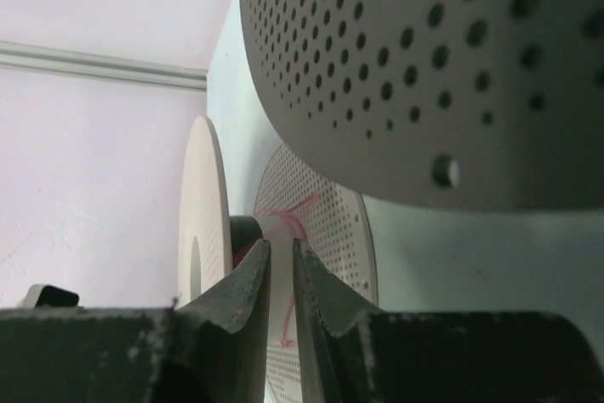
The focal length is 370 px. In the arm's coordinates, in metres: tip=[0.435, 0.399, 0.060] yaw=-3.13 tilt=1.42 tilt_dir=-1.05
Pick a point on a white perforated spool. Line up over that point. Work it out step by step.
White perforated spool: pixel (335, 222)
Where the gripper would land: (280, 247)
Error right in the image ≈ -0.031 m (as if seen from straight overhead; perspective puts the point's pixel right of the landing spot)
Error up in the image ≈ 0.014 m
Image right, in the arm's axes = (cos(yaw), sin(yaw)) = (cos(-3.13), sin(-3.13)) = (-1.000, -0.012)
Image up, in the arm's axes = (-sin(yaw), cos(yaw)) = (0.012, -1.000)
Move = error right × image right + error up × image up = -0.031 × (-1.000, -0.012) + 0.014 × (0.012, -1.000) = (0.031, -0.014) m
Target = tip + move = (0.435, 0.399) + (0.031, -0.014) = (0.466, 0.385) m
Length of the move = √(0.031² + (-0.014)²) = 0.034 m
Lined up to begin with (within 0.02 m)? 0.034 ≥ 0.02, so no
